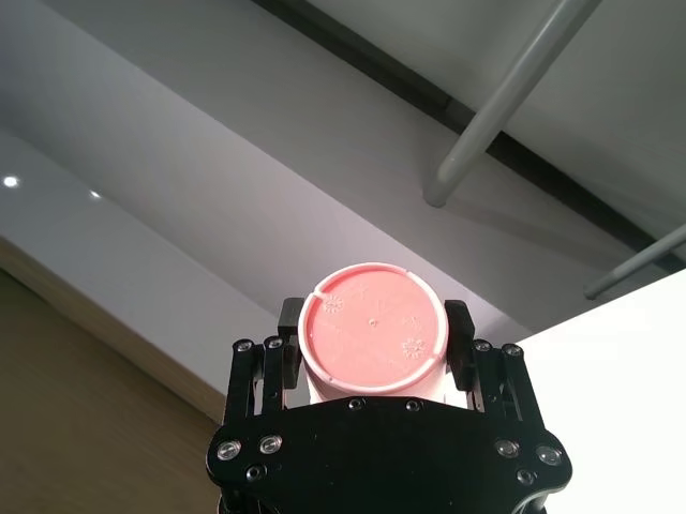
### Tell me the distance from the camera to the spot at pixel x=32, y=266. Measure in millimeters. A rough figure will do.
1072

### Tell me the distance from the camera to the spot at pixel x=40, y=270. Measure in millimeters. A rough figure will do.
1071

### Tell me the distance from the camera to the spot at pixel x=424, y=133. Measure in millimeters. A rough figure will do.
906

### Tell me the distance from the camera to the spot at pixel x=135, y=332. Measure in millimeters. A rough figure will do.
1051

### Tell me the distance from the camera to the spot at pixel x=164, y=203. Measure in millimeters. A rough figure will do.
1035

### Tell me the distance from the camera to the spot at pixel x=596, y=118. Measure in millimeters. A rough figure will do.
766

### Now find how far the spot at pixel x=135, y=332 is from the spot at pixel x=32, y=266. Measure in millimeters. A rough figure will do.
323

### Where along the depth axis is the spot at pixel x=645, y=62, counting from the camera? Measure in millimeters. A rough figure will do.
678

